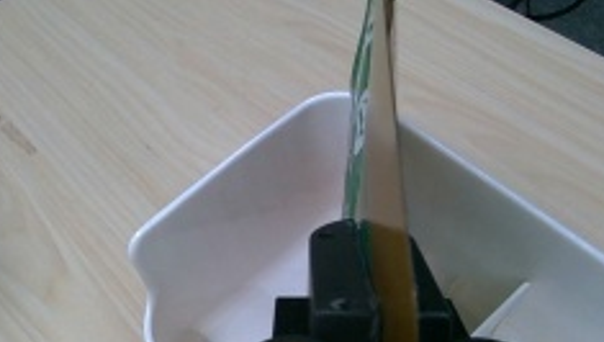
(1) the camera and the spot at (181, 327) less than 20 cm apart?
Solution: No
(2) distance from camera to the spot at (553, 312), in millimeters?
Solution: 232 mm
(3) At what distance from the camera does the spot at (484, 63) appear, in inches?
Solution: 15 in
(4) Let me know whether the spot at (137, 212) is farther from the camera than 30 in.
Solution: No
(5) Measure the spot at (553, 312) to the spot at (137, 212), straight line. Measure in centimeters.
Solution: 24 cm
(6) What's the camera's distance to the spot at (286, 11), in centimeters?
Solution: 44 cm
